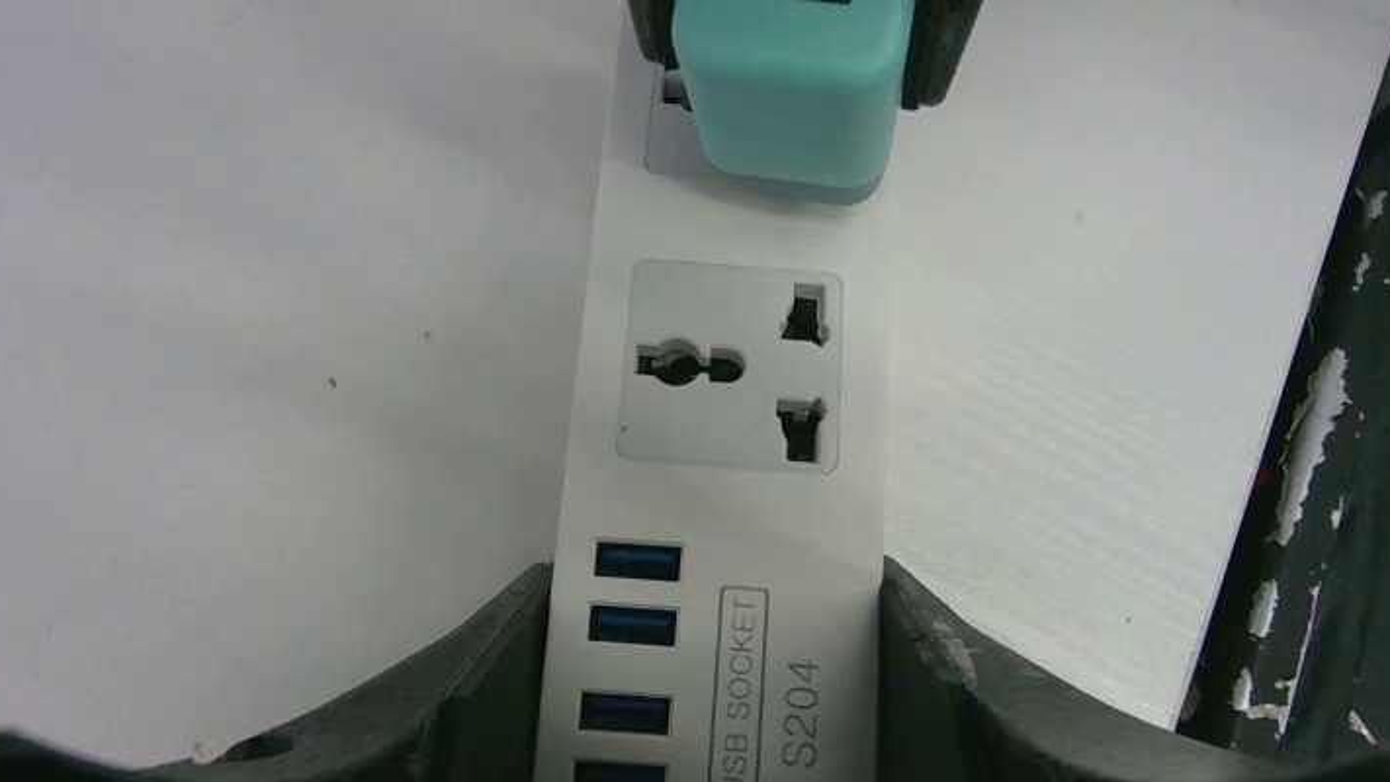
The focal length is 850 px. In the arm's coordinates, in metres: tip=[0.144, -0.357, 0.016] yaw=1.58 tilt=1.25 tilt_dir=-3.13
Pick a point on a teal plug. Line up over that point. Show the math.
Teal plug: at (794, 63)
Going straight down, the gripper lands at: (713, 577)
Offset right in the image: about 0.008 m
Offset up in the image: about 0.037 m
Image right, in the arm's axes = (cos(yaw), sin(yaw)) = (cos(1.58), sin(1.58)) = (-0.009, 1.000)
Image up, in the arm's axes = (-sin(yaw), cos(yaw)) = (-1.000, -0.009)
Move = offset right * image right + offset up * image up = 0.008 * (-0.009, 1.000) + 0.037 * (-1.000, -0.009) = (-0.037, 0.008) m
New position = tip + move = (0.144, -0.357) + (-0.037, 0.008) = (0.107, -0.349) m
Distance to move = sqrt((-0.037)^2 + 0.008^2) = 0.038 m
Lined up to begin with (within 0.02 m)? 0.038 >= 0.02, so no
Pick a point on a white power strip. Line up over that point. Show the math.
White power strip: at (708, 698)
Going straight down, the gripper lands at: (713, 577)
Offset right in the image: about 0.000 m
Offset up in the image: about -0.023 m
Image right, in the arm's axes = (cos(yaw), sin(yaw)) = (cos(1.58), sin(1.58)) = (-0.009, 1.000)
Image up, in the arm's axes = (-sin(yaw), cos(yaw)) = (-1.000, -0.009)
Move = offset right * image right + offset up * image up = 0.000 * (-0.009, 1.000) + (-0.023) * (-1.000, -0.009) = (0.023, 0.000) m
New position = tip + move = (0.144, -0.357) + (0.023, 0.000) = (0.167, -0.357) m
Distance to move = sqrt(0.023^2 + 0.000^2) = 0.023 m
Lined up to begin with (within 0.02 m)? 0.023 >= 0.02, so no
